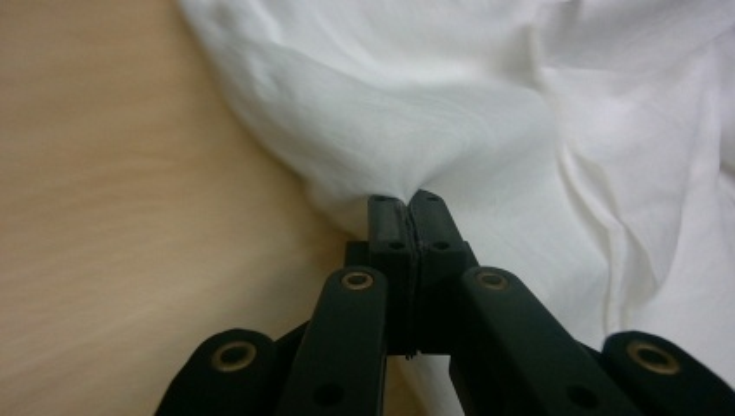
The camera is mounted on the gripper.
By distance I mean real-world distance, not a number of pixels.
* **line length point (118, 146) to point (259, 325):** 106 mm
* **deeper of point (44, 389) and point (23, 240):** point (23, 240)
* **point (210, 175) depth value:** 168 mm
